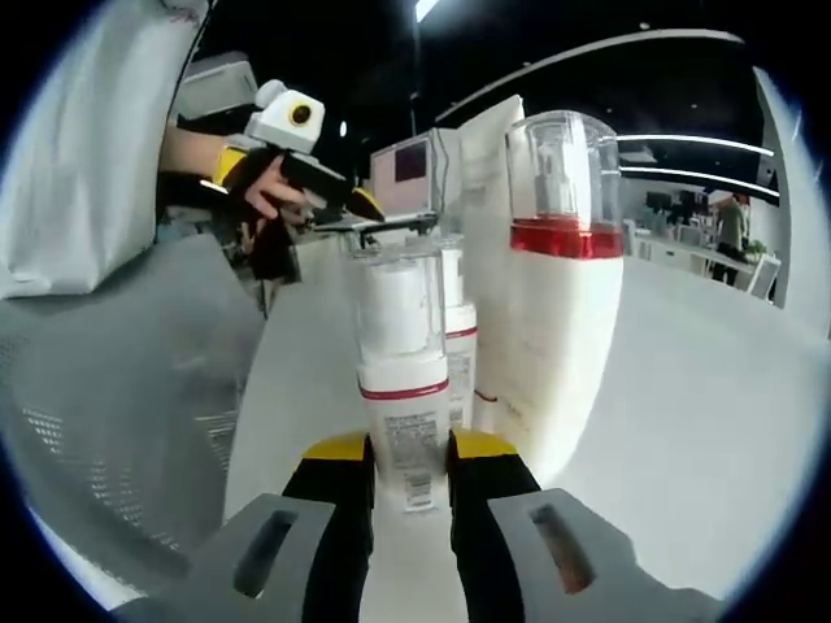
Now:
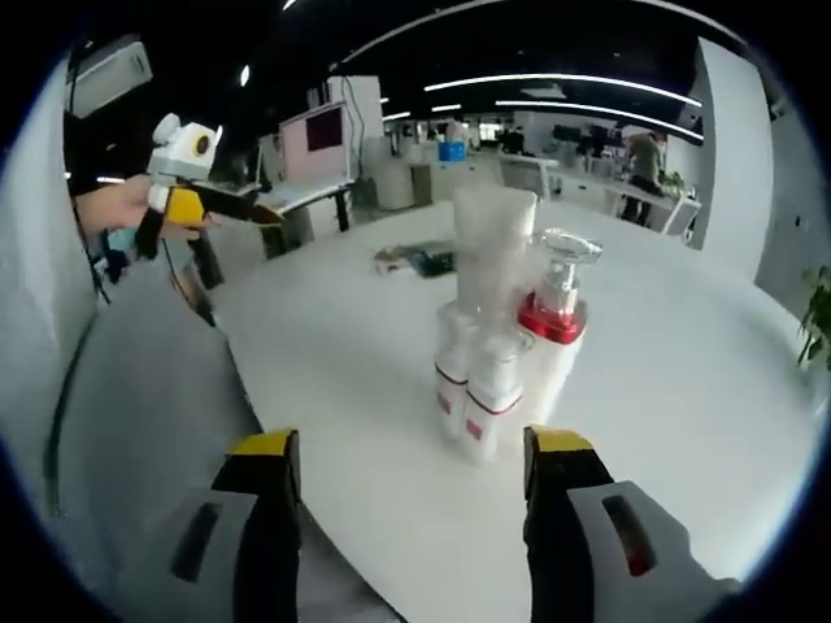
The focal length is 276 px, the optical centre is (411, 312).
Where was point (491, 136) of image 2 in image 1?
hidden
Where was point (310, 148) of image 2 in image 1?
[397, 179]
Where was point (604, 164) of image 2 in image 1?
[692, 232]
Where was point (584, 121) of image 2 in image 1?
[675, 188]
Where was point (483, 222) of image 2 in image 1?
[474, 146]
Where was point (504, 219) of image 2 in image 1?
[489, 131]
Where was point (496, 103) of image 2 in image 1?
hidden
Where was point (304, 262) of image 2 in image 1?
hidden
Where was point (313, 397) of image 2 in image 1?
[306, 374]
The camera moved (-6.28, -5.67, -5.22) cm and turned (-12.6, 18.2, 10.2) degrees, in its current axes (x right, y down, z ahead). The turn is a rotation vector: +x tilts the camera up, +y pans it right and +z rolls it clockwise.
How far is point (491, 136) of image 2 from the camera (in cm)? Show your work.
In image 1: hidden, so can't triangulate
Estimated depth ≈ 418.3 cm
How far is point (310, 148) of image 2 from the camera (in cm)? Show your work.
In image 1: (397, 179)
Lens distortion: too large to triangulate
Estimated depth ≈ 70.7 cm
